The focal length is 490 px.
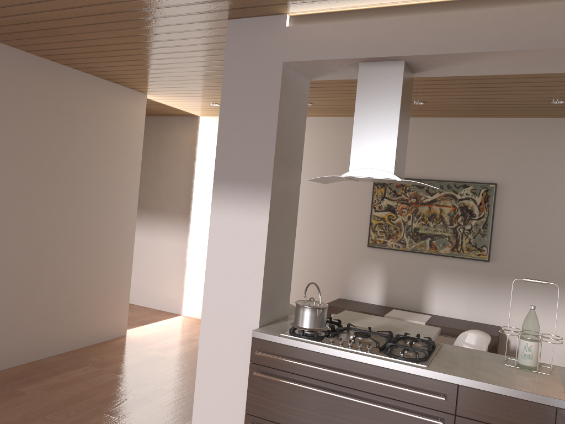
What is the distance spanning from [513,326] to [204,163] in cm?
415

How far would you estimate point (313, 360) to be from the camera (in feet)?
8.44

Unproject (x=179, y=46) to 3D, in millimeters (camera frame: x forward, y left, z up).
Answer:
(3573, 755, 1207)

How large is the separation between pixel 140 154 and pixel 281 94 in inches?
121

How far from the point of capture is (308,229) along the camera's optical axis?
5.87 metres

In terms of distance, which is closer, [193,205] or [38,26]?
[38,26]

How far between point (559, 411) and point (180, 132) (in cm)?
566

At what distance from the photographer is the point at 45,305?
4501 millimetres

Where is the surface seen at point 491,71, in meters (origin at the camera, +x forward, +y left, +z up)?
(2.61, -1.11, 0.75)

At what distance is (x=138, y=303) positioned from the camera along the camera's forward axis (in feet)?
22.9

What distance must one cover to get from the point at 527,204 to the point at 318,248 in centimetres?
228

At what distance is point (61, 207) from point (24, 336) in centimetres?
118

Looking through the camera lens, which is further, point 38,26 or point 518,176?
point 518,176

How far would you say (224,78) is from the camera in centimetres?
295

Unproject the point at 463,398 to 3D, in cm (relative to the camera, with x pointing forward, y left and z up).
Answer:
(225, -83, -86)

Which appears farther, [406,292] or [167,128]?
[167,128]

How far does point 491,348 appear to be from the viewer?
4472mm

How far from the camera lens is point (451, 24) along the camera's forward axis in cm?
239

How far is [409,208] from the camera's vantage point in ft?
17.5

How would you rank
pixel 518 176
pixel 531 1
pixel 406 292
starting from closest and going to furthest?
pixel 531 1 < pixel 518 176 < pixel 406 292

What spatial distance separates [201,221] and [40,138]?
2.60 metres

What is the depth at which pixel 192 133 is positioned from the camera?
664cm

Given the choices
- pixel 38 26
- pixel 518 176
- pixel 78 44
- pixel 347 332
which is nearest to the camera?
pixel 347 332
